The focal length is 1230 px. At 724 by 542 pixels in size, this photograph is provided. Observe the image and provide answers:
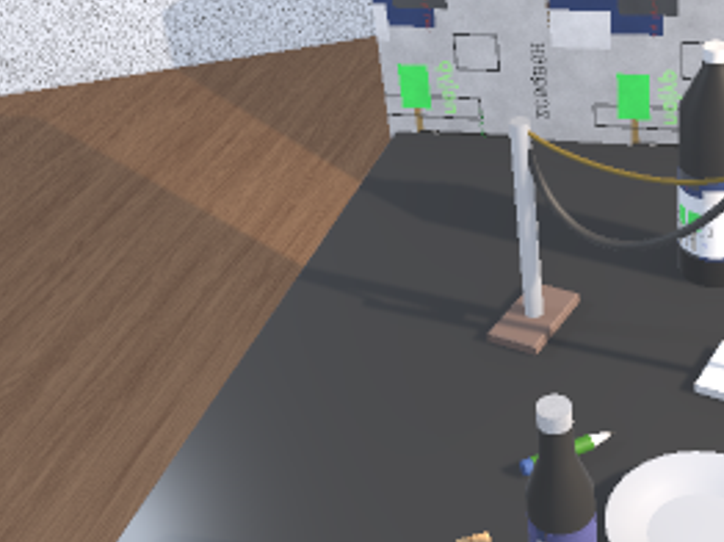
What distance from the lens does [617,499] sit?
1215 millimetres

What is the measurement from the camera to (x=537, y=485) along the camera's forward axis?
1057mm

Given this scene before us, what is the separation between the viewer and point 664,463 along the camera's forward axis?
1.245 m

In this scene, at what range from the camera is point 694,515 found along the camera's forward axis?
1.204 m

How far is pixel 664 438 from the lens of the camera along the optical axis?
1.304 m

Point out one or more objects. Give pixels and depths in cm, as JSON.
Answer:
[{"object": "plate", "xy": [703, 524], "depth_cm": 119.4}, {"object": "bottle", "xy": [562, 521], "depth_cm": 105.5}]

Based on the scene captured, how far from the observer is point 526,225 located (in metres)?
1.410

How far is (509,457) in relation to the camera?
4.319ft
